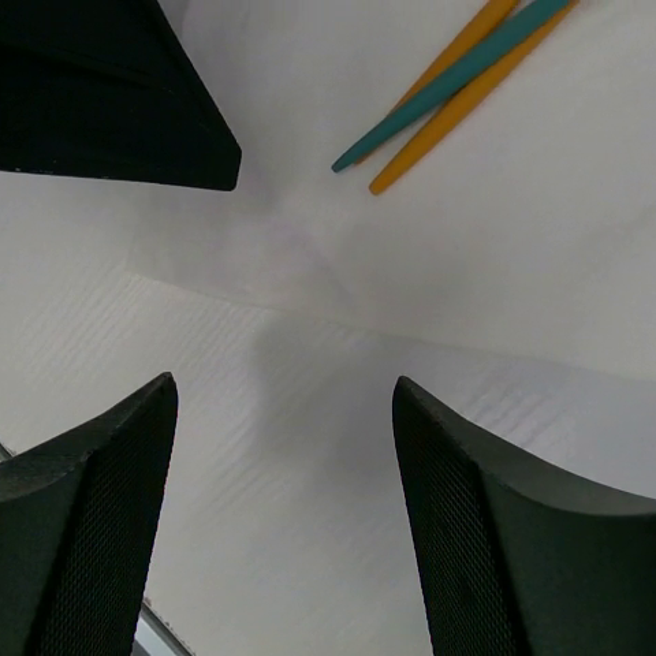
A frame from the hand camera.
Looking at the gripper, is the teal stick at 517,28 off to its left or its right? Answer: right
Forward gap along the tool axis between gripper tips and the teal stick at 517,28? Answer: 118 mm
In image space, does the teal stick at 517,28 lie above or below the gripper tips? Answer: above
